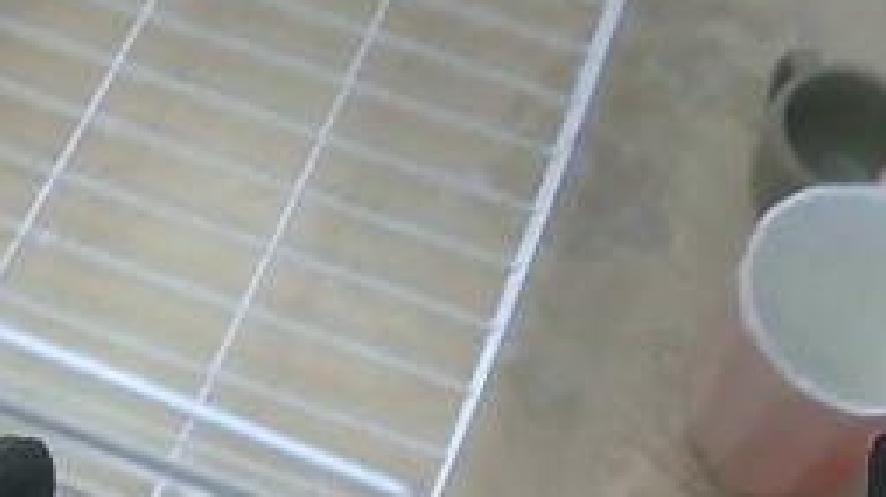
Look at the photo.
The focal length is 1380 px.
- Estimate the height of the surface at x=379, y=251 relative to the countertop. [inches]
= 0.0
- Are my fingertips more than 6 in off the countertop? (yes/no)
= yes
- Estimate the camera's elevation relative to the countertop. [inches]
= 18.8
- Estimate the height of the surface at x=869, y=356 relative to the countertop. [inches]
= 2.3
